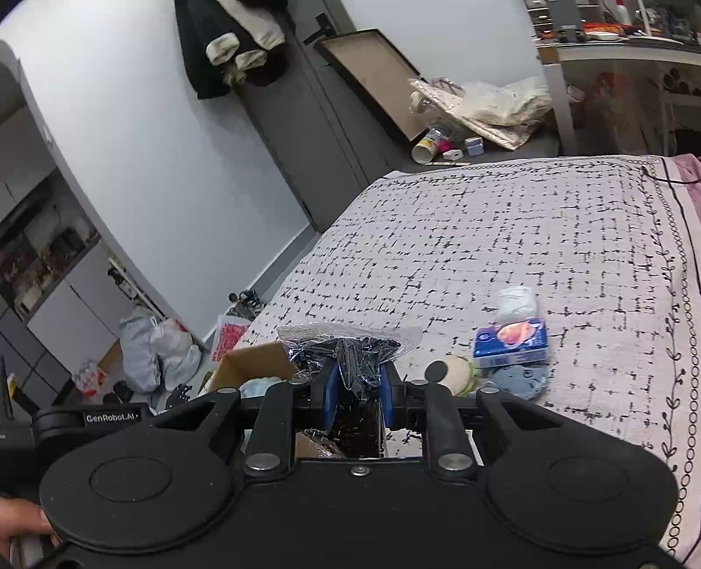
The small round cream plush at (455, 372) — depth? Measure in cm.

approx. 28.4 centimetres

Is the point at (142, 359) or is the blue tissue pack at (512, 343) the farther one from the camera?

the point at (142, 359)

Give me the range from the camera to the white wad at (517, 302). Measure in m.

approx. 0.303 metres

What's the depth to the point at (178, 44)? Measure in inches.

approx. 40.9 inches

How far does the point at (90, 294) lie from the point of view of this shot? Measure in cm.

approx. 177.4 centimetres

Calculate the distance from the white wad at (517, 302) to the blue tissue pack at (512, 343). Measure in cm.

approx. 5.5 centimetres

